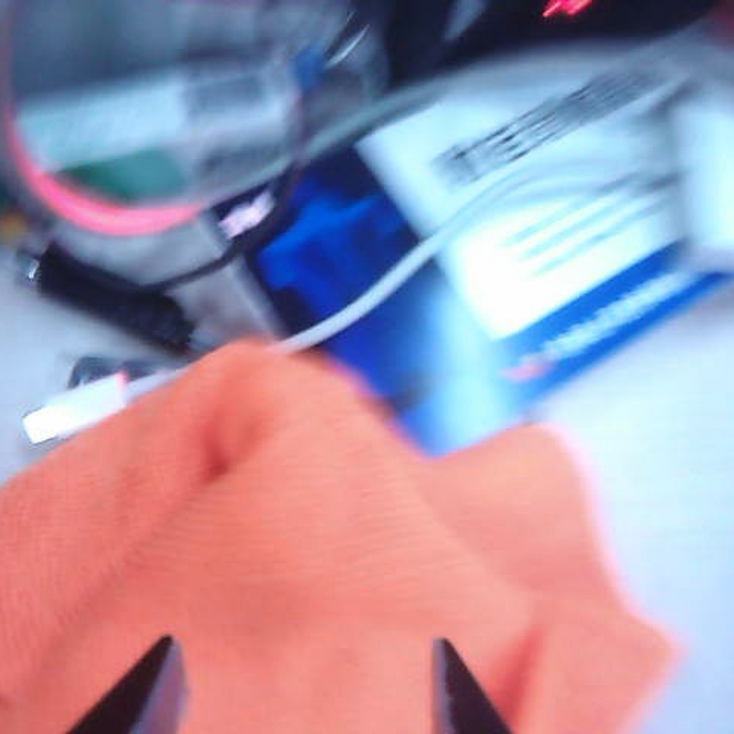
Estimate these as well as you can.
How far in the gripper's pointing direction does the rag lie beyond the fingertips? The fingertips would draw even with the rag after a forward move of 37mm.
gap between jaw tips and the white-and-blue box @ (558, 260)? The white-and-blue box is located 139mm from the end effector's fingertips.
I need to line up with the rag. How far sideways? To line the gripper up with the rag, it needs to move 8mm to the left.
